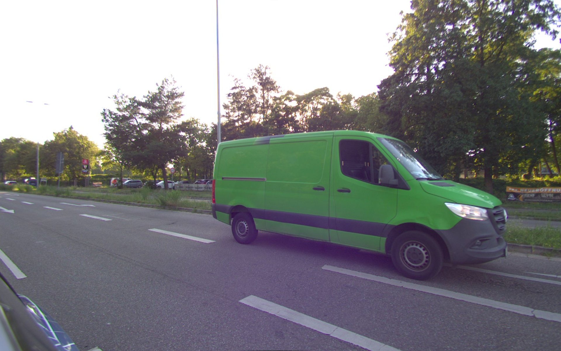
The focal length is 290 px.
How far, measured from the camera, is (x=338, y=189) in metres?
4.95

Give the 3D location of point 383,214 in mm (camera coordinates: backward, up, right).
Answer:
(-4447, -593, 1636)

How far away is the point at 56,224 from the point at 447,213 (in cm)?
1174

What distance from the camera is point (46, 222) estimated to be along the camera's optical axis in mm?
10484

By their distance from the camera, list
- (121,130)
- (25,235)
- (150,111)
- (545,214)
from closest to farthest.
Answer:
(25,235), (545,214), (121,130), (150,111)

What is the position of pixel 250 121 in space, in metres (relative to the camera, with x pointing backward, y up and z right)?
(-54.30, 9.51, -4.79)

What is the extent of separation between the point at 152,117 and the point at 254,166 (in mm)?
34711

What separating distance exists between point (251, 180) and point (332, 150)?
5.95ft

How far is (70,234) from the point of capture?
7996mm

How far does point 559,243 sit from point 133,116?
40.9 meters

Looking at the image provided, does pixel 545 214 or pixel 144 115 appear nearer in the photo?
pixel 545 214

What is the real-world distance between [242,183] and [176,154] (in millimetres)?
31800

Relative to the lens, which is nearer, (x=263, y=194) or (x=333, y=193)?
(x=333, y=193)

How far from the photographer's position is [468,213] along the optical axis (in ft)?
13.9

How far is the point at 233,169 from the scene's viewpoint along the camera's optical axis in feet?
21.9

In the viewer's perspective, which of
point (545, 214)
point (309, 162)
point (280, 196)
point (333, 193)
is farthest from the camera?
point (545, 214)

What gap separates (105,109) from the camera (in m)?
34.3

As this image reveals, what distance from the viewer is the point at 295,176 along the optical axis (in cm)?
558

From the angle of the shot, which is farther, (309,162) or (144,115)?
(144,115)

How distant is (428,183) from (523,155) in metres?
20.6

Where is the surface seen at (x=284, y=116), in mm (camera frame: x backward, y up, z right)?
(-45138, 8747, 1328)

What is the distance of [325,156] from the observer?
554 cm

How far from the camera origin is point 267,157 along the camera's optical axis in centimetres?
609
